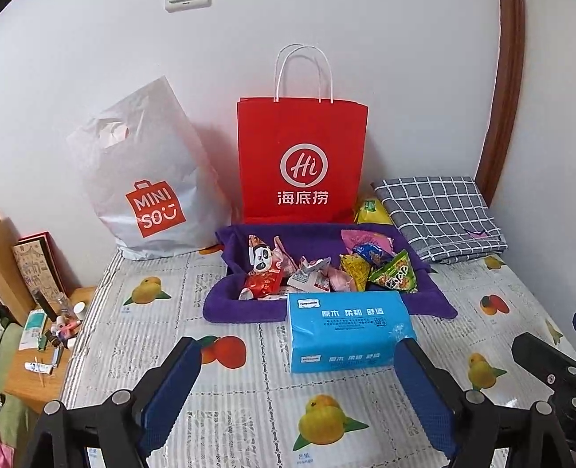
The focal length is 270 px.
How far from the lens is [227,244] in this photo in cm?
48.1

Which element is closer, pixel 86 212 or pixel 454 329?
pixel 454 329

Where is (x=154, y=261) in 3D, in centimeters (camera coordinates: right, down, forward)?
(-26.3, 4.7, 48.7)

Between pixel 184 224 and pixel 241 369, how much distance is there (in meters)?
0.270

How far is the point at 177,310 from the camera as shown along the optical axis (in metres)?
0.383

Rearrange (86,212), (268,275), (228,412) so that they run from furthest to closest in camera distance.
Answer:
(86,212), (268,275), (228,412)

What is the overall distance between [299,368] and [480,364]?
275mm

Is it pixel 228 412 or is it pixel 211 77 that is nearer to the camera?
pixel 228 412

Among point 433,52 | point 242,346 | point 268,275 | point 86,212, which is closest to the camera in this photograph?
point 242,346

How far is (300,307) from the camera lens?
32.2 cm

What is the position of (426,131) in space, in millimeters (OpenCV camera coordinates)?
(343, -270, 592)

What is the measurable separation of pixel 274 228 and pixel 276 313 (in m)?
0.202

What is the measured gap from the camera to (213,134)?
1.728ft

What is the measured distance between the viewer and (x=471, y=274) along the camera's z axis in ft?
1.549

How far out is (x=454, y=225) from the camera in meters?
0.563

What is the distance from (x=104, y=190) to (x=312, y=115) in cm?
38.1

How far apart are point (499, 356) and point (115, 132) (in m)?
0.680

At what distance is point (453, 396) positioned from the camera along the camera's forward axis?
0.063 m

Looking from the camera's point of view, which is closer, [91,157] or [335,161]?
[91,157]

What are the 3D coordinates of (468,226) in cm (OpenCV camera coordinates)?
(44.6, -3.1, 57.0)

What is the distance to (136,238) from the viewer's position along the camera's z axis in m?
0.447

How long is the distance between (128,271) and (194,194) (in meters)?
0.201

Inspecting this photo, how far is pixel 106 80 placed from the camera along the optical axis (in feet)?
1.343
